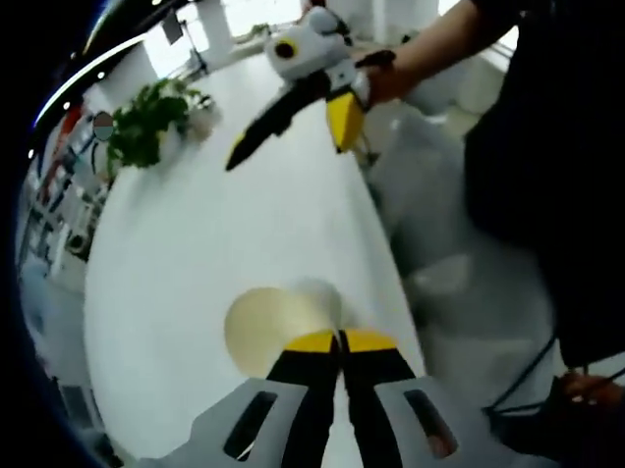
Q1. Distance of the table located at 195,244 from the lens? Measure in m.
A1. 0.387 m from the camera.

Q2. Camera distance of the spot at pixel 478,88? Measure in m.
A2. I'd say 1.019 m.

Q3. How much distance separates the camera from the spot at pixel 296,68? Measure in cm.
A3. I'd say 17.2 cm.

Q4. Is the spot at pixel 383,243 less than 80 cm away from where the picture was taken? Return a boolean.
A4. true

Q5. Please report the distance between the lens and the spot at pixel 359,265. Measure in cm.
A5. Looks like 30.4 cm.

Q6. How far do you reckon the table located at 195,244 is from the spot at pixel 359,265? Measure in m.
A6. 0.327 m

